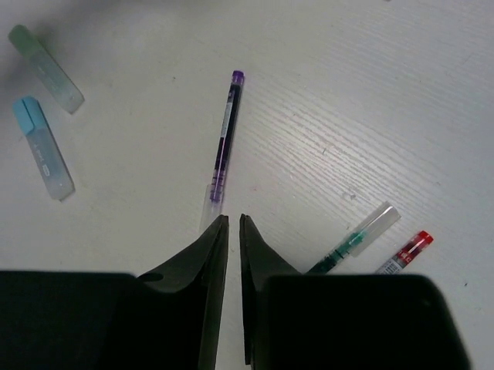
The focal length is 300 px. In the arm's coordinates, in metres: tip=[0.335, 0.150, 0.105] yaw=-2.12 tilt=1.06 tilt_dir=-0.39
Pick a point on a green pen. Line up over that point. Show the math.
Green pen: pixel (351, 245)
Going straight down, the gripper lands at: (271, 228)
Error right in the picture ≈ 0.059 m
Error up in the picture ≈ -0.013 m
Picture right, in the arm's axes = (cos(yaw), sin(yaw)) = (cos(-2.12), sin(-2.12)) = (-0.522, -0.853)
Picture up, in the arm's axes = (-sin(yaw), cos(yaw)) = (0.853, -0.522)
Move = error right × picture right + error up × picture up = 0.059 × (-0.522, -0.853) + (-0.013) × (0.853, -0.522) = (-0.042, -0.044) m
New position = tip + move = (0.335, 0.150) + (-0.042, -0.044) = (0.293, 0.106) m
Distance to move = √((-0.042)² + (-0.044)²) = 0.061 m
Lined up to begin with (within 0.02 m)? 0.061 ≥ 0.02, so no
